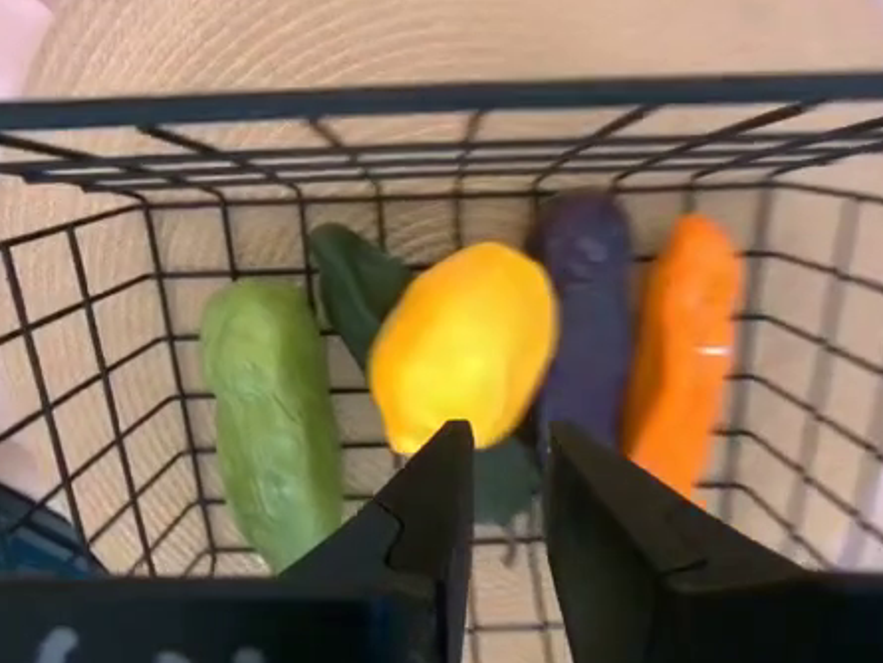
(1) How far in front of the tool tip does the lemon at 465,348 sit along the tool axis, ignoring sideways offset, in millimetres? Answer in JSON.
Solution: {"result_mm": 75}
